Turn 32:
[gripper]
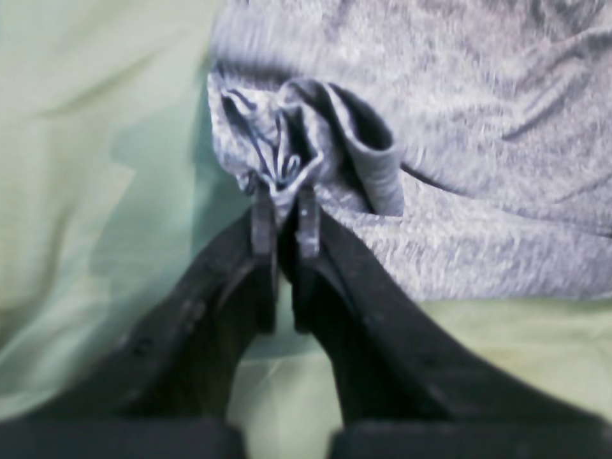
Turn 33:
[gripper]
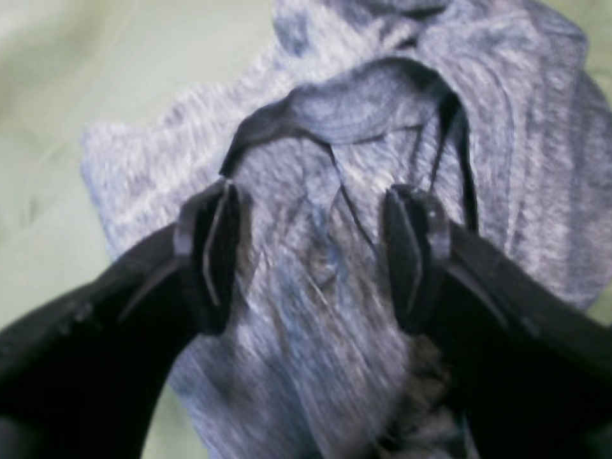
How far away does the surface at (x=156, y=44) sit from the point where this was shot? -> About 19.9 cm.
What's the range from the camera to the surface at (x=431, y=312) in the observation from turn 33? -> About 8.3 cm.
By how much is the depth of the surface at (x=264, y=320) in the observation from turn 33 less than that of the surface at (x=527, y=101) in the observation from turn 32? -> 7.5 cm.
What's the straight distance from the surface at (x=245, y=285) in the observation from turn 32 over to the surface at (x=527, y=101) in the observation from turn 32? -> About 18.7 cm.
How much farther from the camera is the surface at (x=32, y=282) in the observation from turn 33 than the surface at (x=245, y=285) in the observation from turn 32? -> 9.3 cm.
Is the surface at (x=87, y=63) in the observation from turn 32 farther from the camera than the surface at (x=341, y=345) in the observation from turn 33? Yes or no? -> Yes.
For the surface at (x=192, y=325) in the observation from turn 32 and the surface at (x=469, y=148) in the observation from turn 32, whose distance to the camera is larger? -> The surface at (x=469, y=148) in the observation from turn 32.
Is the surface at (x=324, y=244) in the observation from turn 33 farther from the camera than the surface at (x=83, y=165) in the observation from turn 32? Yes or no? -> No.
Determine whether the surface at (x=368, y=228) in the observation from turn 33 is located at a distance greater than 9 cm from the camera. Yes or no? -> Yes.
